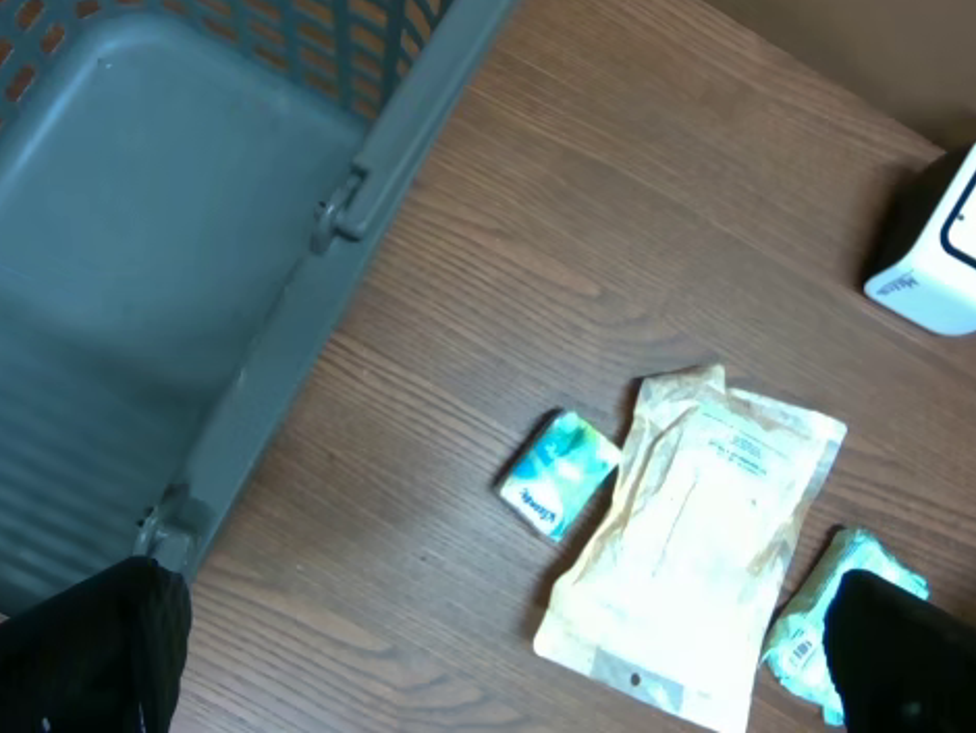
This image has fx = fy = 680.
Operator: Compared with the small teal packet seen at (567, 462), does the beige pouch seen at (665, 596) have more room between it and the photo's top edge?
Robot: yes
Operator: With the camera turning leftward, would whatever is at the centre of the current view leave the shot later or earlier than the beige pouch seen at (665, 596)?
Robot: later
Operator: To push the small teal packet seen at (567, 462) toward the gripper, which side of it should your hand go on, left or right, as seen from the camera?
Robot: right
